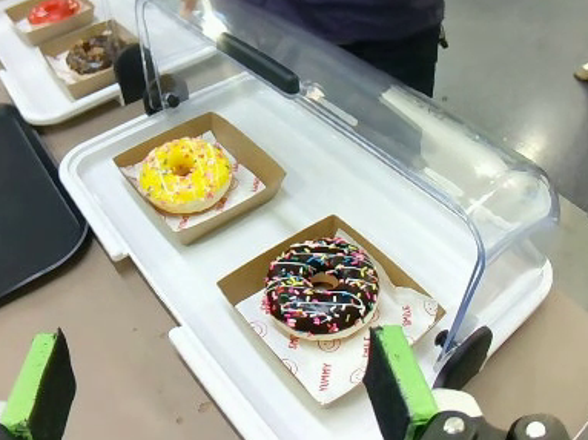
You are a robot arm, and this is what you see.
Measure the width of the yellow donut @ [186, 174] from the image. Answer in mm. Approximately 91 mm.
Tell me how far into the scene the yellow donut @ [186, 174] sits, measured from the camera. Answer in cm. 57.0 cm, roughly.
